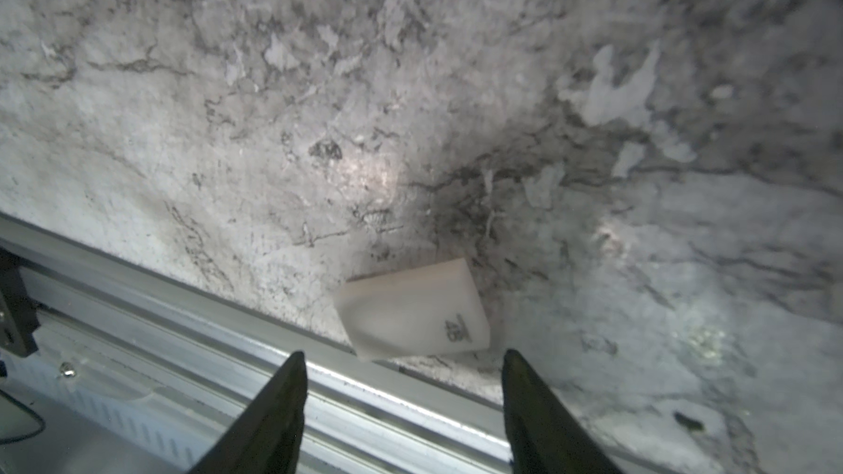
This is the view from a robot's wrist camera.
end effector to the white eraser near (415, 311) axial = 0.3 inches.
